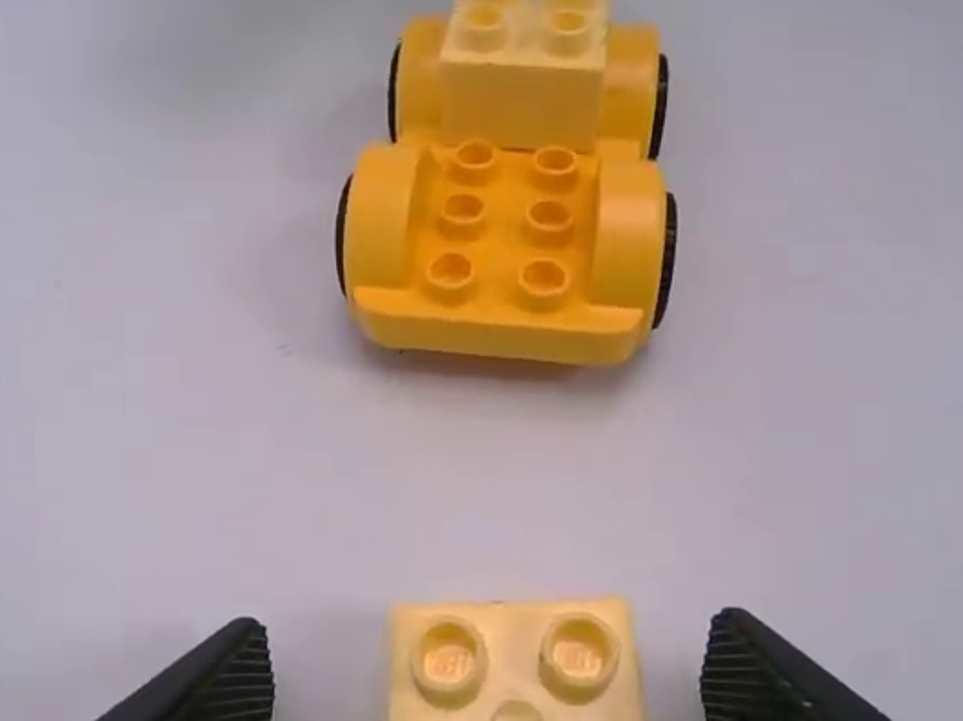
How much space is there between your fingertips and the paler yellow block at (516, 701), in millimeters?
11 millimeters.

